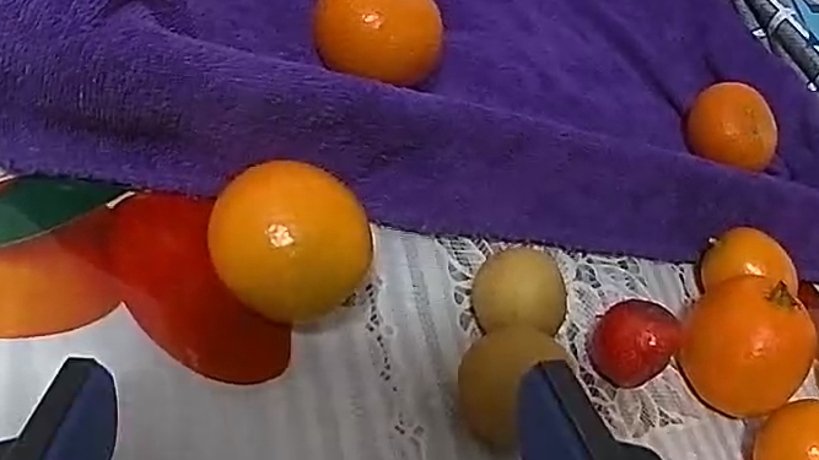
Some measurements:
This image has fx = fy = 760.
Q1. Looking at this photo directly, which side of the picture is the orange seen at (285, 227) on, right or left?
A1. Left

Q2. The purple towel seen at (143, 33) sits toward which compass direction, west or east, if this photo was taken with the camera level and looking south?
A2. East

